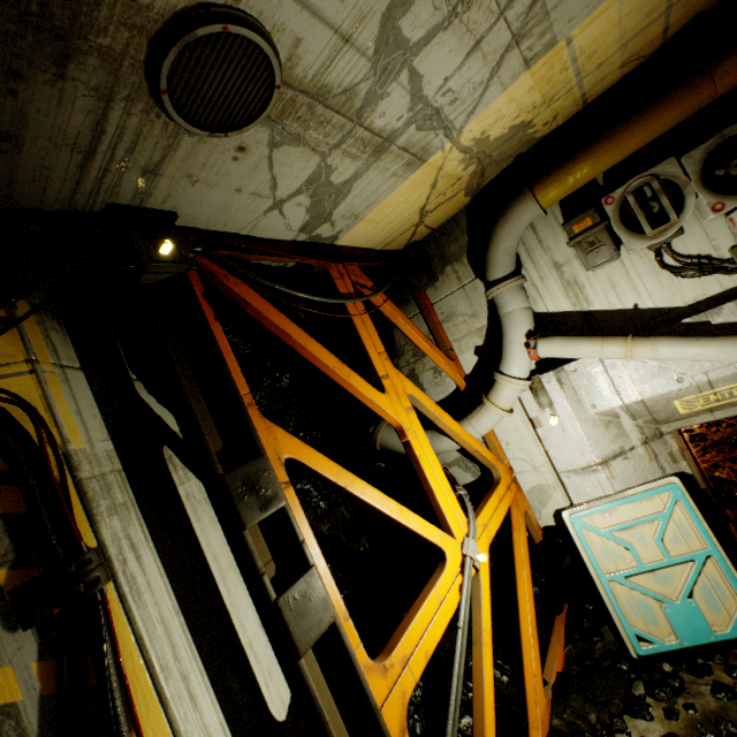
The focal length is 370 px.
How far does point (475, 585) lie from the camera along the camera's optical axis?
16.0 ft

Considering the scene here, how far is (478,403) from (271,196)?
446cm

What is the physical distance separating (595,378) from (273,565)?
16.7 ft

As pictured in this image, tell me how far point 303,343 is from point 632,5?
458 cm

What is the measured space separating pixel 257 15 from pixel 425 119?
2025 millimetres

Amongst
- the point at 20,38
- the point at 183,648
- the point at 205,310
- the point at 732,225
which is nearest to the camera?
the point at 20,38

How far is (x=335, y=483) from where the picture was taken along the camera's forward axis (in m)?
3.76

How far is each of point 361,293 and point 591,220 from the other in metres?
3.47

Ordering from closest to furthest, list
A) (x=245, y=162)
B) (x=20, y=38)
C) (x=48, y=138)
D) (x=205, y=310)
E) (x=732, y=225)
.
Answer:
(x=20, y=38) → (x=48, y=138) → (x=245, y=162) → (x=205, y=310) → (x=732, y=225)

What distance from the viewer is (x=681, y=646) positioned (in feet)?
15.7

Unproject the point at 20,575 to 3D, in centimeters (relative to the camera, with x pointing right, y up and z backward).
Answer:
(-185, -110, -196)

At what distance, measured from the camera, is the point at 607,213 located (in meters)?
4.81

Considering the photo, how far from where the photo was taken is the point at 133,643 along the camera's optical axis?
2170 millimetres

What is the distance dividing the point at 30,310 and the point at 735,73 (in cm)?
691

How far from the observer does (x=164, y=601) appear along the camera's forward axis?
8.29 ft

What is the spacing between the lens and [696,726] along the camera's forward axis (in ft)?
13.5

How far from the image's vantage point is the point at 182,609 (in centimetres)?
268

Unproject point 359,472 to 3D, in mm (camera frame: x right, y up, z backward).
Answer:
(-152, -1828, -6465)

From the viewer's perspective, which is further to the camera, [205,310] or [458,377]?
[458,377]

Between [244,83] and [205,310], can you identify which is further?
[205,310]

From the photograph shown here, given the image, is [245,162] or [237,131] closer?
[237,131]

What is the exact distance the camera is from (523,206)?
17.4 ft

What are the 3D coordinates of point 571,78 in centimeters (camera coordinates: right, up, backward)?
(230, 328, -418)
